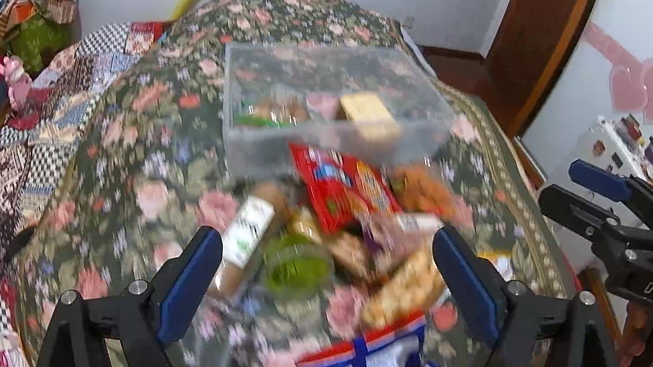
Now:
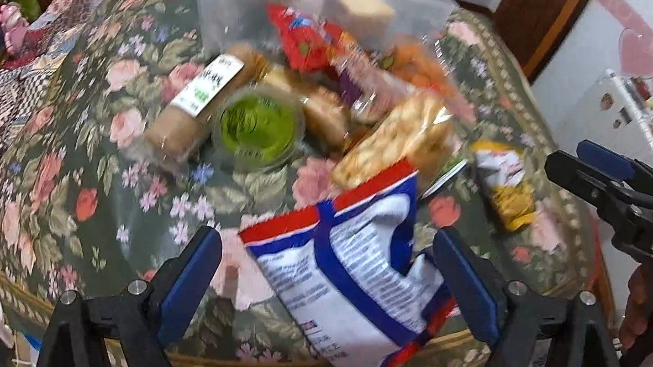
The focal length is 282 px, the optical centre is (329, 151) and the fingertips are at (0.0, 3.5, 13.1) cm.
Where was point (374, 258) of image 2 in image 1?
out of view
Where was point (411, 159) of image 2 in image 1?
[422, 309]
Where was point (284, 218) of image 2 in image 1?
[329, 351]
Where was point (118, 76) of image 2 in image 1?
[150, 204]
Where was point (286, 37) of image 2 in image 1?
[312, 187]
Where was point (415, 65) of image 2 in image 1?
[422, 189]
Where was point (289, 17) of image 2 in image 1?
[313, 163]
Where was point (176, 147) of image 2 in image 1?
[227, 291]
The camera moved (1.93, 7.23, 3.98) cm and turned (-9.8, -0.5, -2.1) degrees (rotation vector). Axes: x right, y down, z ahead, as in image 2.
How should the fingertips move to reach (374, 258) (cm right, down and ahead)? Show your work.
Same point in image 1: out of view, so can't triangulate
Depth by eye ≈ 11.2 cm
Right of the camera ≈ 1.9 cm
Down from the camera ≈ 4.5 cm
From the fingertips = (right, down, depth) − fingertips = (1.9, 4.5, 11.2) − (0.0, 3.5, 13.1) = (1.9, 1.0, -1.9) cm
If I closed now, would that point be between the fingertips? yes
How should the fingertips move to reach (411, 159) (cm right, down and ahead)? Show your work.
Same point in image 1: (422, 309)
Lens distortion: too large to triangulate
Depth by eye ≈ 13.9 cm
Right of the camera ≈ 4.2 cm
Down from the camera ≈ 0.4 cm
From the fingertips = (right, down, depth) − fingertips = (4.2, 0.4, 13.9) − (0.0, 3.5, 13.1) = (4.2, -3.1, 0.8) cm
If I closed now, would that point be between the fingertips? no
